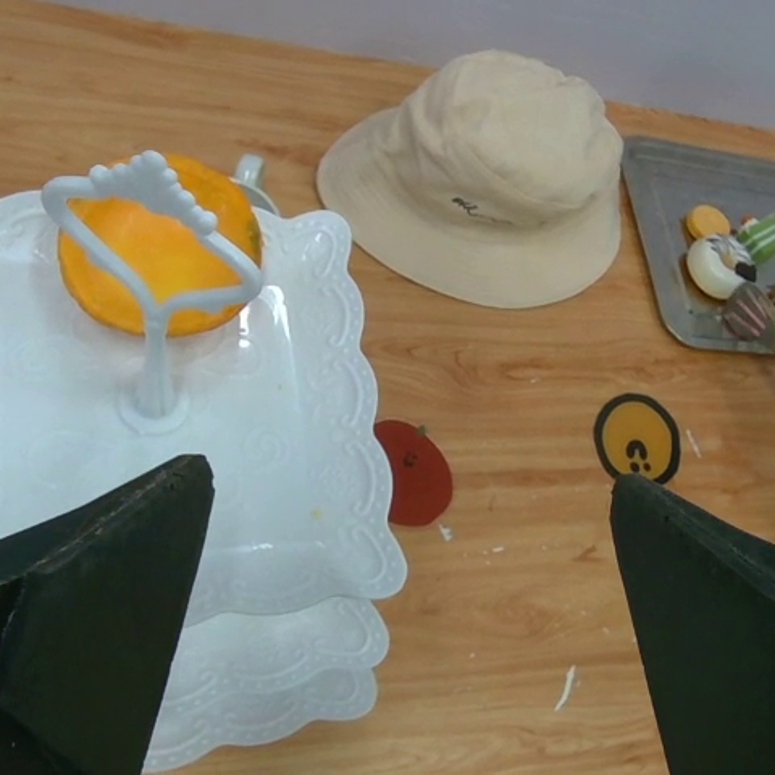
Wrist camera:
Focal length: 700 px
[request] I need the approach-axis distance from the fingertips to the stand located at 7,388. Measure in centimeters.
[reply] 5.1 cm
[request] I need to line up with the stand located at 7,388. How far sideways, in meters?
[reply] left by 0.122 m
